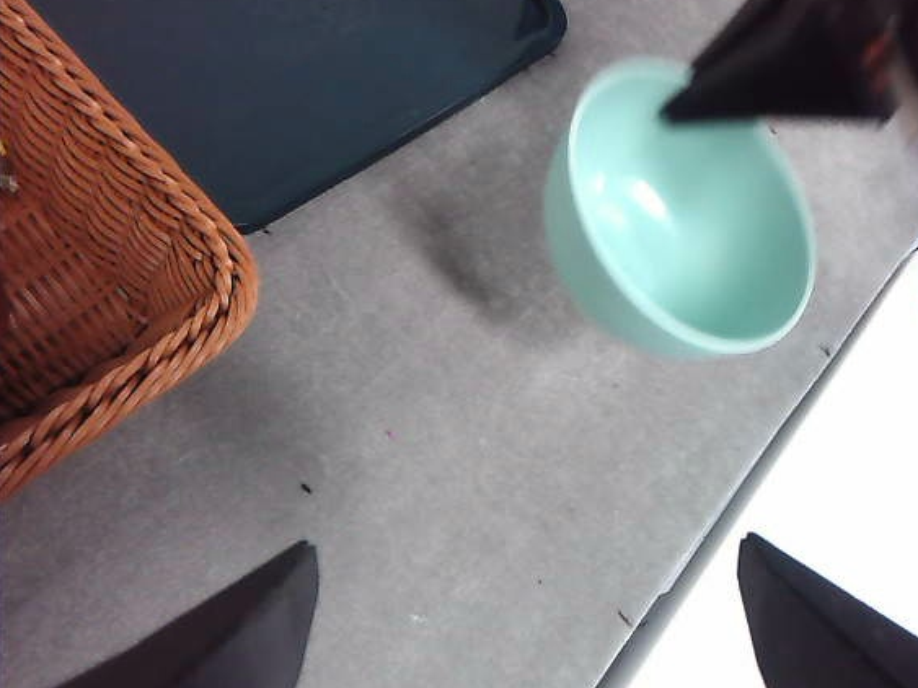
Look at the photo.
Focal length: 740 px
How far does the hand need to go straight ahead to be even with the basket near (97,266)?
7.6 inches along the approach axis.

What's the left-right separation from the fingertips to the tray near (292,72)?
Approximately 4.8 inches left.

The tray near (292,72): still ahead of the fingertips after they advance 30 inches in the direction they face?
No

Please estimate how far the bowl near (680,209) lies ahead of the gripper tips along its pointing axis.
I'd say 10.4 inches.

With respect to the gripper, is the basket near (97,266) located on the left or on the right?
left

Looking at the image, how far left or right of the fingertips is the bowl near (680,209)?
Maybe 2.8 inches right.

